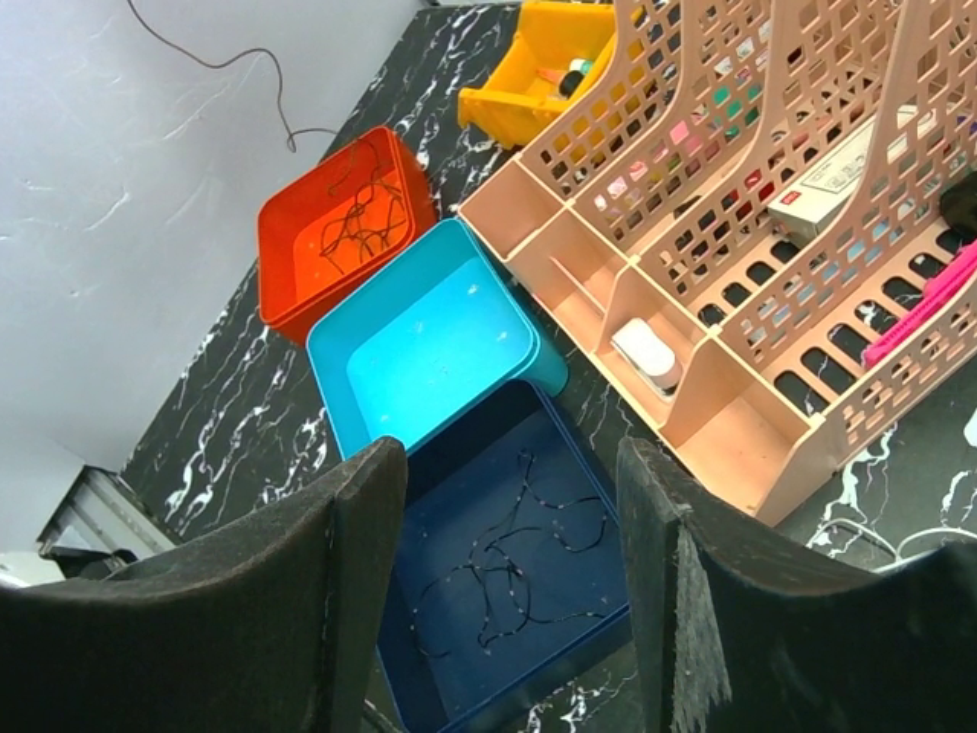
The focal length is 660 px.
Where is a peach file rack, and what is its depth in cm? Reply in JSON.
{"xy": [628, 268], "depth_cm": 43.3}
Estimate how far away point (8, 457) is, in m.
0.701
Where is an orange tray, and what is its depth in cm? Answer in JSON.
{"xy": [339, 222], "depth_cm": 74.8}
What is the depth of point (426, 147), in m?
0.743
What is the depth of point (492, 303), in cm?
59.4
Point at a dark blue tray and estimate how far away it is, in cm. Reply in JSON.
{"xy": [466, 686], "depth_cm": 45.2}
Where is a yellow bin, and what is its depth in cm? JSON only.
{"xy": [515, 106], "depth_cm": 58.5}
